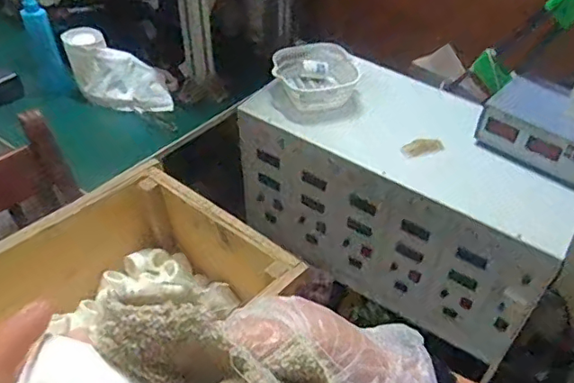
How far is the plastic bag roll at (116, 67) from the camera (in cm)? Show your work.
Edges: (60, 35), (172, 111)
Physical size ≈ 27.1 cm
Size in the image = √((172 − 60)² + (111 − 35)²) = 135 px
Focal length ≈ 530 px
Depth = focal length × physical size / size in the image = 530 × 27.1 / 135 = 106.4 cm
